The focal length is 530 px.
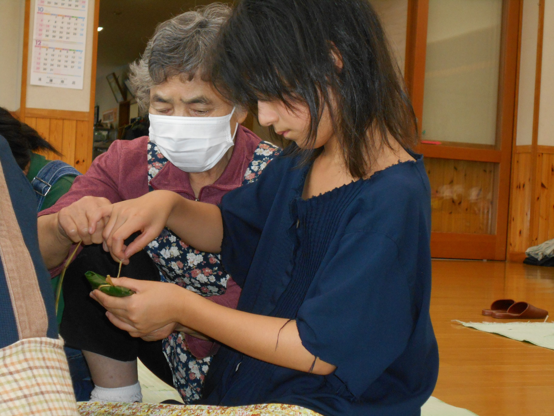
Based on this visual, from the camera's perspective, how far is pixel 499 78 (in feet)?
17.9

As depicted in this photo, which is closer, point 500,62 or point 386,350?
point 386,350

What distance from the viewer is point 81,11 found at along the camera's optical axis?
12.0 feet

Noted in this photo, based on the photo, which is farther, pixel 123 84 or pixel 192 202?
pixel 123 84

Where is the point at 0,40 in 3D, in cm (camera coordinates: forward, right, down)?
(382, -198, -120)

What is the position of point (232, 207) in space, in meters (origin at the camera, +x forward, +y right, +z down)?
(1.15, -0.10, 0.00)

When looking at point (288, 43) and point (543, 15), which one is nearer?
point (288, 43)

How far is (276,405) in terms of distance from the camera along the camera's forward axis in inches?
30.7

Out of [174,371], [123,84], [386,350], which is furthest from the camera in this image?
[123,84]

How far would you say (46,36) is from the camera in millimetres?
3594

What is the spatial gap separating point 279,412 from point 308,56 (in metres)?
0.53

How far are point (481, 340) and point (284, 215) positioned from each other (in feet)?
5.20

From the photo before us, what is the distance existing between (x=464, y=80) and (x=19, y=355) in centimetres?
550

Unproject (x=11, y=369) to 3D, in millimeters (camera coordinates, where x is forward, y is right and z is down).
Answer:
(387, -194, 117)

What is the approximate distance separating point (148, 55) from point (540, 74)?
4.97m

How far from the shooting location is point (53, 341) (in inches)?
16.8

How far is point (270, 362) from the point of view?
848 mm

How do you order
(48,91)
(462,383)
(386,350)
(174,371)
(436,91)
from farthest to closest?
(436,91) → (48,91) → (462,383) → (174,371) → (386,350)

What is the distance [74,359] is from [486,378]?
1261 millimetres

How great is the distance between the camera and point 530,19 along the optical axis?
5328 mm

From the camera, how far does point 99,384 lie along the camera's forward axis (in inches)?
46.0

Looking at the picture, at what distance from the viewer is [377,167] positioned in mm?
871

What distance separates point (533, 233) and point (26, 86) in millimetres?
4779
